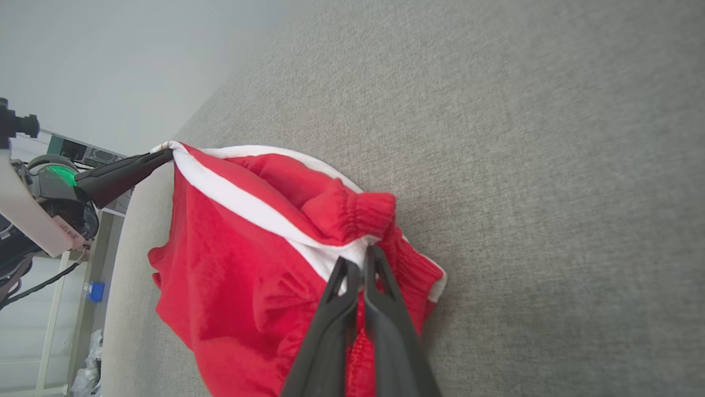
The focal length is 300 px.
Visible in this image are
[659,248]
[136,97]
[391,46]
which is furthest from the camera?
[136,97]

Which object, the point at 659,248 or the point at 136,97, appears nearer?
the point at 659,248

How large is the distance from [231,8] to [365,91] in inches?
22.33

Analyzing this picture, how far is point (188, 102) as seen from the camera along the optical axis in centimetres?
83.5

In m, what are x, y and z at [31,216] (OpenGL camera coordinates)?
(-0.257, -0.013, -0.232)

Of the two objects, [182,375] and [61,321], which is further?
[61,321]

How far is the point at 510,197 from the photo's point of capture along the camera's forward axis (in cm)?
11.4

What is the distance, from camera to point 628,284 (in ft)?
0.277

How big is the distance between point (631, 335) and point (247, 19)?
2.434 feet

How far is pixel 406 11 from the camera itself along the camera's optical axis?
7.58 inches

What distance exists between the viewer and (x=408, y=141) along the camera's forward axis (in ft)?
0.510

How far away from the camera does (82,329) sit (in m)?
1.875

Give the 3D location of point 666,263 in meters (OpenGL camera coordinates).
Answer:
(0.091, -0.019, -0.080)

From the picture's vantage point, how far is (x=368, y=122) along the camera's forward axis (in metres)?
0.181

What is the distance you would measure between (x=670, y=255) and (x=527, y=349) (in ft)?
0.165

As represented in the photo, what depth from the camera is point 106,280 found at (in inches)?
75.38

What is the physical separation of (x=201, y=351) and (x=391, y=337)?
0.179m

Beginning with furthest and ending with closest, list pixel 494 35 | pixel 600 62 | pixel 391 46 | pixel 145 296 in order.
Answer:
pixel 145 296 → pixel 391 46 → pixel 494 35 → pixel 600 62

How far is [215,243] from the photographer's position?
0.218m

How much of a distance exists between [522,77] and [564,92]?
0.062ft

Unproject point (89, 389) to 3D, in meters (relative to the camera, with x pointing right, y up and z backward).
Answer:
(-1.456, -1.046, -1.506)

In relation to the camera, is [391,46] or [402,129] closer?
[402,129]
